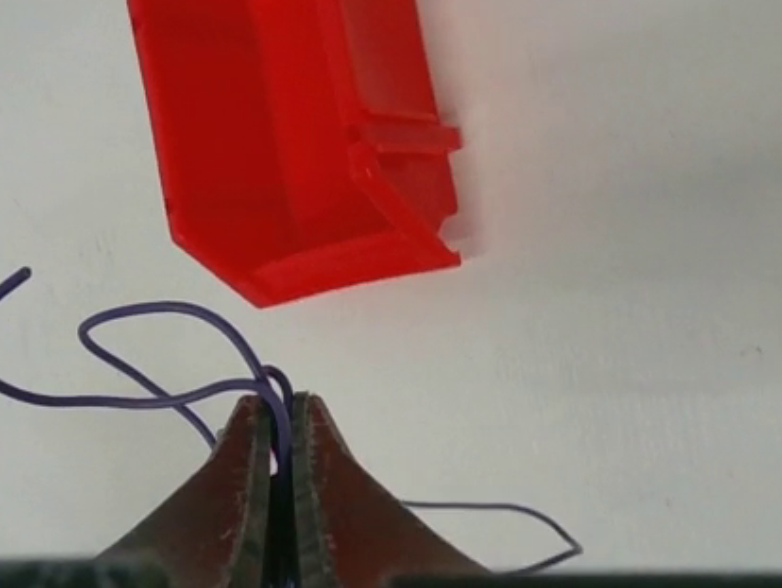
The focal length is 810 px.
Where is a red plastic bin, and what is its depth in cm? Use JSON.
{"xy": [305, 142], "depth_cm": 42.1}
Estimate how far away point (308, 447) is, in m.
0.113
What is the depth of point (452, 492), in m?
0.389
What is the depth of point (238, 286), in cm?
40.1
